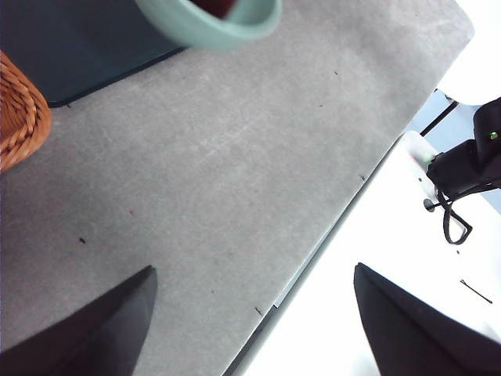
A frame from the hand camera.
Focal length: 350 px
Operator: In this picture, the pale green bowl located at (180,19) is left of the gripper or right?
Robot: Left.
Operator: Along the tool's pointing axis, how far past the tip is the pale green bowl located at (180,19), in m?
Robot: Roughly 0.134m.
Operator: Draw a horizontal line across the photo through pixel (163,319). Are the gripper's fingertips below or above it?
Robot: Above.
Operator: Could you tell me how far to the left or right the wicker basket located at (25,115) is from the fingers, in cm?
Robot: Left by 15.4cm.
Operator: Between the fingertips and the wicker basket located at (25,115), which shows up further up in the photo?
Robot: The wicker basket located at (25,115).
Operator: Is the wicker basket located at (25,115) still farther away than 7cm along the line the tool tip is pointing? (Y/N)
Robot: Y.
